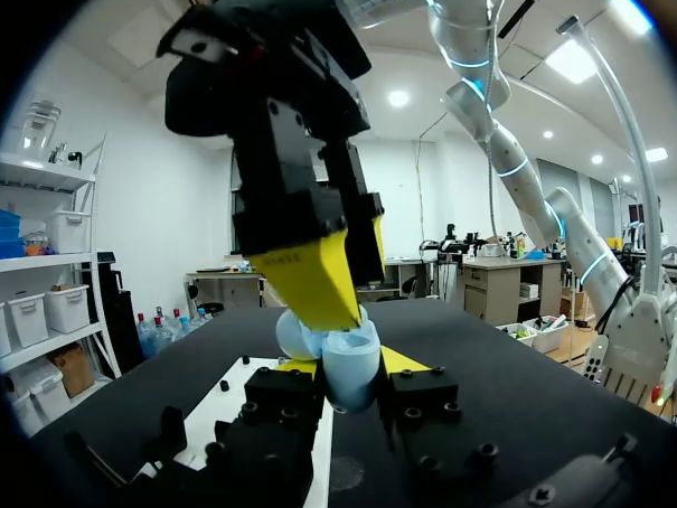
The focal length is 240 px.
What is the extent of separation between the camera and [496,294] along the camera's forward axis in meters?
1.460

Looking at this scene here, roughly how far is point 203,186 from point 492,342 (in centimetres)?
337.7

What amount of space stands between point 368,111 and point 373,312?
2479mm

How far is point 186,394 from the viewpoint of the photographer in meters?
0.220

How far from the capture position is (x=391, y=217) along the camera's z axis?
2.742 metres

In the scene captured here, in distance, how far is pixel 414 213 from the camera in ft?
8.939

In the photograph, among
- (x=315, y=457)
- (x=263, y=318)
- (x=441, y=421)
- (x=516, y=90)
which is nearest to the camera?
(x=441, y=421)

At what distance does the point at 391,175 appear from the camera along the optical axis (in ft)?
9.079

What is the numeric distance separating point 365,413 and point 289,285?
22.2 centimetres

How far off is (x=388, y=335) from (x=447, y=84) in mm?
2377

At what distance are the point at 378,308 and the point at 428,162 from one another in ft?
8.860

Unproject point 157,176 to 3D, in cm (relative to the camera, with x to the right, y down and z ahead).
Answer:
(-191.7, -82.5, 183.7)

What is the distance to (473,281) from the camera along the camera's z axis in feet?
5.459

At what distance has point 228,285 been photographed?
274.7 cm

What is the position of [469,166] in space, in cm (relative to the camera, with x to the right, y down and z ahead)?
(167.3, -115.1, 255.5)

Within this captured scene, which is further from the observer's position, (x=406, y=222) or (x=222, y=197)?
(x=222, y=197)

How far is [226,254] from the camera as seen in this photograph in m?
2.904

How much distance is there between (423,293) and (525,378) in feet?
8.040

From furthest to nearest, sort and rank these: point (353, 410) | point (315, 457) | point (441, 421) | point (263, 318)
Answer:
1. point (263, 318)
2. point (315, 457)
3. point (353, 410)
4. point (441, 421)

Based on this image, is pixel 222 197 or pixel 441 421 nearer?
pixel 441 421

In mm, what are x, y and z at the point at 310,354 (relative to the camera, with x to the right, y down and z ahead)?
(-12, 42, 93)

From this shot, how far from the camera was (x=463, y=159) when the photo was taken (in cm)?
256.1

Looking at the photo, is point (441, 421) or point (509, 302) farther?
point (509, 302)
